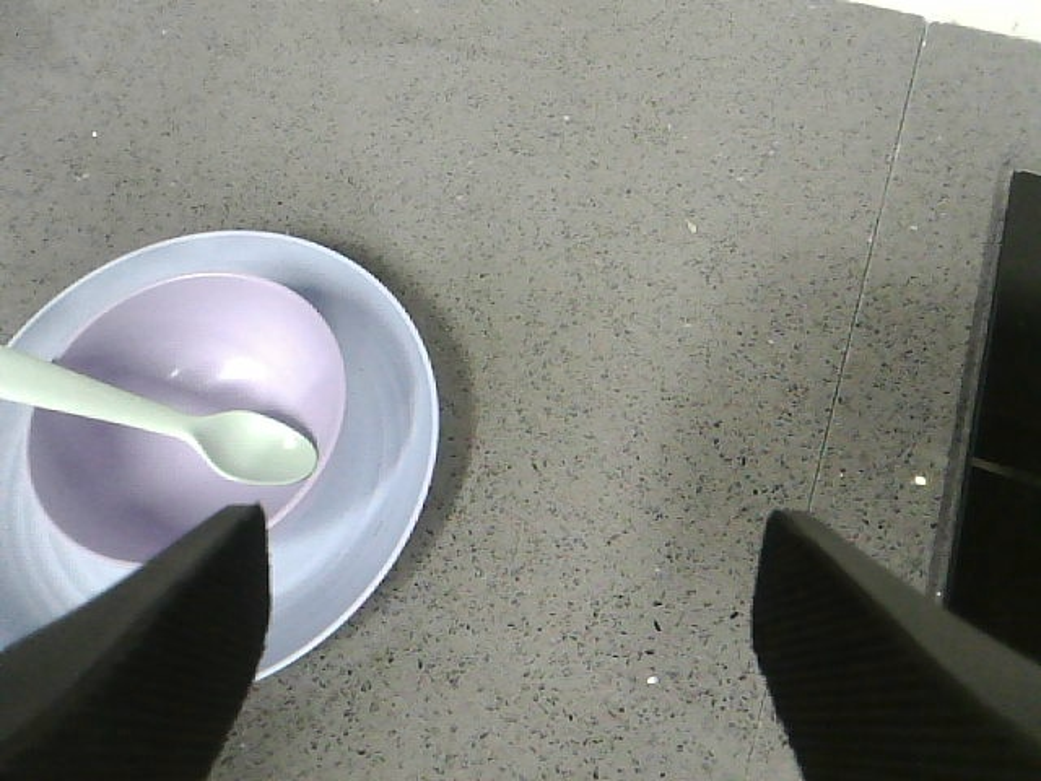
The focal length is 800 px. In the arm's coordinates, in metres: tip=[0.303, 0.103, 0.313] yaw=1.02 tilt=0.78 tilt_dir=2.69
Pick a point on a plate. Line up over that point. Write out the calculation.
Plate: pixel (342, 537)
Where the gripper would land: (563, 665)
Error right in the image ≈ -0.100 m
Error up in the image ≈ 0.054 m
Image right, in the arm's axes = (cos(yaw), sin(yaw)) = (cos(1.02), sin(1.02)) = (0.523, 0.852)
Image up, in the arm's axes = (-sin(yaw), cos(yaw)) = (-0.852, 0.523)
Move = error right · image right + error up · image up = -0.100 · (0.523, 0.852) + 0.054 · (-0.852, 0.523) = (-0.098, -0.057) m
Goal = tip + move = (0.303, 0.103) + (-0.098, -0.057) = (0.205, 0.046) m
Length of the move = √((-0.098)² + (-0.057)²) = 0.113 m
Lined up already (within 0.02 m)? 0.113 ≥ 0.02, so no
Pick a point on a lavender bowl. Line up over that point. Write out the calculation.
Lavender bowl: pixel (200, 342)
Where the gripper would land: (563, 665)
Error right in the image ≈ -0.178 m
Error up in the image ≈ 0.149 m
Image right, in the arm's axes = (cos(yaw), sin(yaw)) = (cos(1.02), sin(1.02)) = (0.523, 0.852)
Image up, in the arm's axes = (-sin(yaw), cos(yaw)) = (-0.852, 0.523)
Move = error right · image right + error up · image up = -0.178 · (0.523, 0.852) + 0.149 · (-0.852, 0.523) = (-0.220, -0.074) m
Goal = tip + move = (0.303, 0.103) + (-0.220, -0.074) = (0.083, 0.029) m
Length of the move = √((-0.220)² + (-0.074)²) = 0.232 m
Lined up already (within 0.02 m)? 0.232 ≥ 0.02, so no
